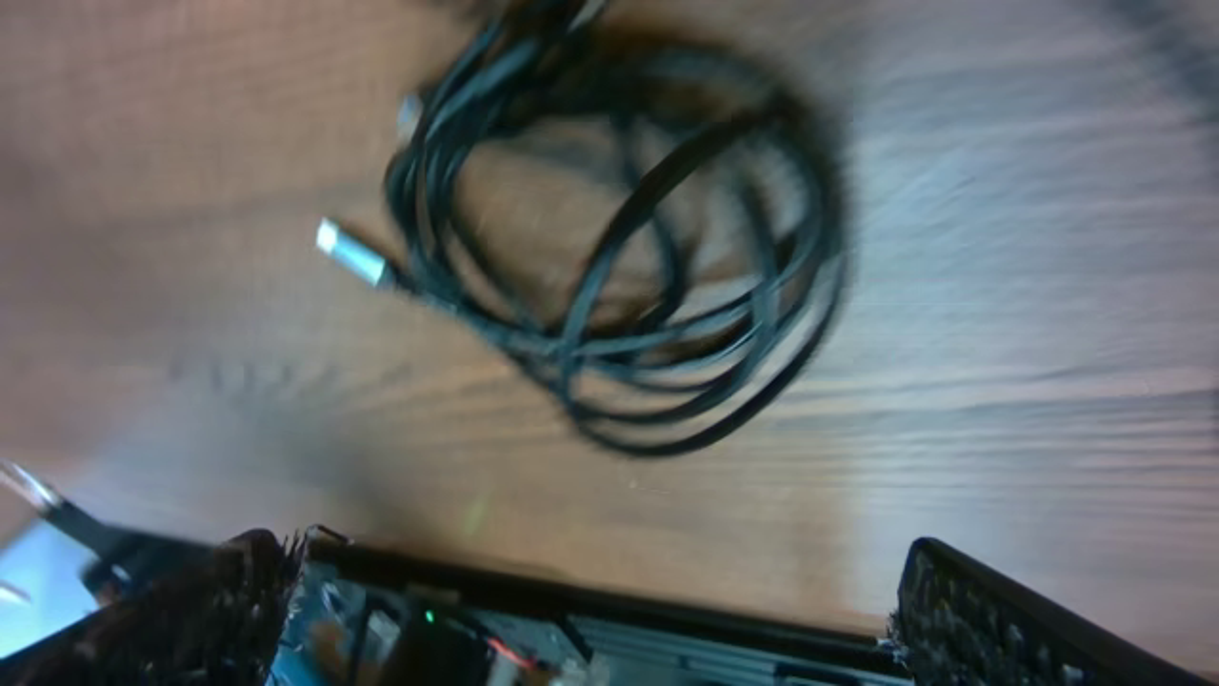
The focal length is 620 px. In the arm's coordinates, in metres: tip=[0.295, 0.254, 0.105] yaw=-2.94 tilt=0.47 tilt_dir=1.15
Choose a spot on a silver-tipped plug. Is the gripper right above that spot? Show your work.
Silver-tipped plug: at (339, 246)
Where the gripper would land: (723, 186)
Gap right in the image ≈ -0.140 m
Gap up in the image ≈ -0.052 m
Image right, in the arm's axes = (cos(yaw), sin(yaw)) = (cos(-2.94), sin(-2.94)) = (-0.980, -0.200)
Image up, in the arm's axes = (-sin(yaw), cos(yaw)) = (0.200, -0.980)
Move = gap right · image right + gap up · image up = -0.140 · (-0.980, -0.200) + (-0.052) · (0.200, -0.980) = (0.127, 0.079) m
Goal = tip + move = (0.295, 0.254) + (0.127, 0.079) = (0.422, 0.333) m
Length of the move = √(0.127² + 0.079²) = 0.150 m
Lined up (within 0.02 m)? 0.150 ≥ 0.02, so no
